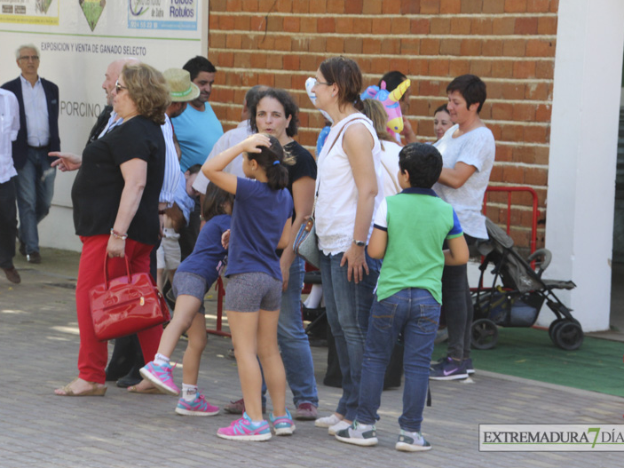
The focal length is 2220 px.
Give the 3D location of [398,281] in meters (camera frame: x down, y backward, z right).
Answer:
(0.24, -11.24, 0.44)

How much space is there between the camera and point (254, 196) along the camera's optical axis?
11420mm

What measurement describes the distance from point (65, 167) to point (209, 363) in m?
1.99

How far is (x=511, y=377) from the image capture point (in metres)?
15.5

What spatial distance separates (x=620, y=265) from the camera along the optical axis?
26913mm

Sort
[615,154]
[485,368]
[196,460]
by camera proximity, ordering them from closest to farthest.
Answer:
[196,460] → [485,368] → [615,154]

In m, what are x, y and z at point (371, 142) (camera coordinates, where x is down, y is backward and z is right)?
(-0.48, -11.55, 0.31)

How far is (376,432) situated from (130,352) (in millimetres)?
2594

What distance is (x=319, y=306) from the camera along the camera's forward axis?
57.5 feet

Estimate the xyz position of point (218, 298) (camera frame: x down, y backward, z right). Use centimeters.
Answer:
(53, -1812, -76)

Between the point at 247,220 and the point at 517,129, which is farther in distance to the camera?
the point at 517,129

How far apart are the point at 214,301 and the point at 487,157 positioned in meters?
5.87

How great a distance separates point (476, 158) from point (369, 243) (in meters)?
4.45

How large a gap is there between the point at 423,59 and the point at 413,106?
0.50 meters

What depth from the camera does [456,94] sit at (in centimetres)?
1571

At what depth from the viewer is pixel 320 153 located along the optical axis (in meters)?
12.0

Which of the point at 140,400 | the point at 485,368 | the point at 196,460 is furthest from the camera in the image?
the point at 485,368

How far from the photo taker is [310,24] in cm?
2278

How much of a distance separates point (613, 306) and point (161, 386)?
9962mm

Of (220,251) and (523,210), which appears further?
(523,210)

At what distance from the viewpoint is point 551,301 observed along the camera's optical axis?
57.3 ft

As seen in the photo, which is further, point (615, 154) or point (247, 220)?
point (615, 154)

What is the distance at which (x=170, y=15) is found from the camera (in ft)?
80.5
